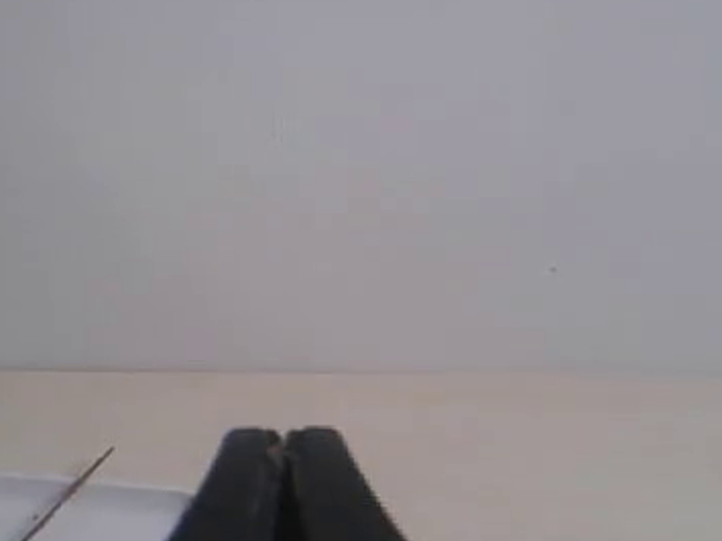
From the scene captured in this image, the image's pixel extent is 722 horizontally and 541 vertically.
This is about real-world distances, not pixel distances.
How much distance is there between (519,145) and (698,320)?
0.168 m

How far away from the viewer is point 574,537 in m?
0.539

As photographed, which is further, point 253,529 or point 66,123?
point 66,123

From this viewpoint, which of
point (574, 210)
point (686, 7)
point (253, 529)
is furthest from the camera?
point (574, 210)

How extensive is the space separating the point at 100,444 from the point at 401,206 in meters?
0.242

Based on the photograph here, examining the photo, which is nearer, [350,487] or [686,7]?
[350,487]

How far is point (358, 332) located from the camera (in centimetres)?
68.6

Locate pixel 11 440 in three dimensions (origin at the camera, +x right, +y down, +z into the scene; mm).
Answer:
(-220, 107, 624)

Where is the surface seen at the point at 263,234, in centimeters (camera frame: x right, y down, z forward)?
(-6.5, -2.4, 66.0)

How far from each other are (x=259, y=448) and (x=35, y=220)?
1.930 feet

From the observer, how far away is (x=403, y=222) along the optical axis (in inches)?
25.73

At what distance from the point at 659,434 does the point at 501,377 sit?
11.2 cm

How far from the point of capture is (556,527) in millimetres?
547

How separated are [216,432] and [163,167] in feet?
0.568

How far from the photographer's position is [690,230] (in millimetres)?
652

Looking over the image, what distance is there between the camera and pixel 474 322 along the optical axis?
68.1 centimetres

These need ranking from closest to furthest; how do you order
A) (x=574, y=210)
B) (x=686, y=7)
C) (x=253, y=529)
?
(x=253, y=529), (x=686, y=7), (x=574, y=210)

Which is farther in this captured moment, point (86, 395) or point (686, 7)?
point (86, 395)

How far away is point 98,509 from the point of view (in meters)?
0.555

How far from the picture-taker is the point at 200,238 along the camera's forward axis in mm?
661

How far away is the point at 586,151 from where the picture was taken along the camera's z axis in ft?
2.075

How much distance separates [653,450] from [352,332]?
0.201m

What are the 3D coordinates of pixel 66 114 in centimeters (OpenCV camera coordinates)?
(-19.0, -10.0, 62.9)
